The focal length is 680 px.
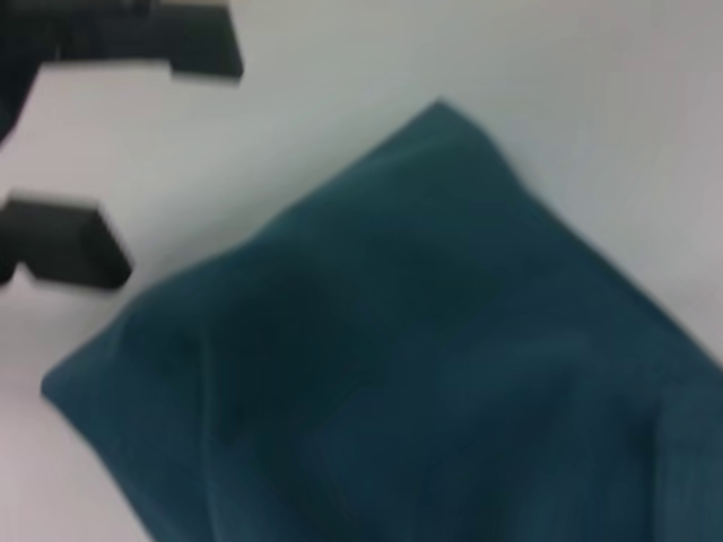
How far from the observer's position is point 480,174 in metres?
0.32

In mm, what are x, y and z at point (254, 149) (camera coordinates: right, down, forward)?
(-57, -62, 342)

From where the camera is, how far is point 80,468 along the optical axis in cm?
29.1

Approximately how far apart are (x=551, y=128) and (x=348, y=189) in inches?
4.17

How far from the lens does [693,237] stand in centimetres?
31.0

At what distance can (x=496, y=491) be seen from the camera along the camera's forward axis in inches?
10.43

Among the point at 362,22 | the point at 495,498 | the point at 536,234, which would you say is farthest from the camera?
the point at 362,22

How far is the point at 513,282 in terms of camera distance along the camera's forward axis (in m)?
0.30

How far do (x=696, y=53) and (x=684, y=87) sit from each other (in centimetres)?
2.2

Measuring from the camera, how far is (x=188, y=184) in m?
0.34

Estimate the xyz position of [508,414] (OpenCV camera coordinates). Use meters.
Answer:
(0.057, 0.057, 0.276)

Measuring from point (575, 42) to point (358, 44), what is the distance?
113 mm

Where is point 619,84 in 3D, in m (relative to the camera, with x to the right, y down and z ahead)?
(0.126, -0.095, 0.346)

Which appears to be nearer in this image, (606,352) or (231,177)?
(606,352)

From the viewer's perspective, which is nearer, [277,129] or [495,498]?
[495,498]

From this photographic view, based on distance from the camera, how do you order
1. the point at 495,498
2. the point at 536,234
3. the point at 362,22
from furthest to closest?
the point at 362,22
the point at 536,234
the point at 495,498

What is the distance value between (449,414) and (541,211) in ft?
0.34

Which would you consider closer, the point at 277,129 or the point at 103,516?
the point at 103,516

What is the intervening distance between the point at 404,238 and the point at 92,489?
0.17 metres

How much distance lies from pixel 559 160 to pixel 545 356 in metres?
0.10

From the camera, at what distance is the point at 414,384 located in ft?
0.91

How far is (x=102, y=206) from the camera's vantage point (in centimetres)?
33.2

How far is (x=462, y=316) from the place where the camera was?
29.2 cm
